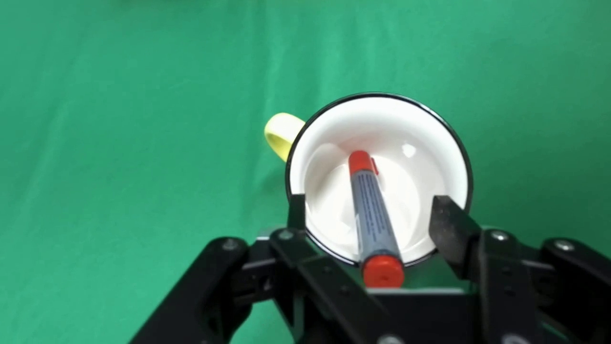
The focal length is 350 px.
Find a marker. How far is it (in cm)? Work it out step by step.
Location: (375, 215)
Opposite edges: (356, 223), (389, 217)
Apparent span = sqrt((389 - 356)**2 + (223 - 217)**2) = 34 px
True span ~ 1.6 cm
Distance from the camera = focal length * true span / apparent span = 350 * 1.6 / 34 = 16.5 cm
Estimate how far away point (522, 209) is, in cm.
25.2
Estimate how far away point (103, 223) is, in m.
0.277
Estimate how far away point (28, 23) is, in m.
0.344
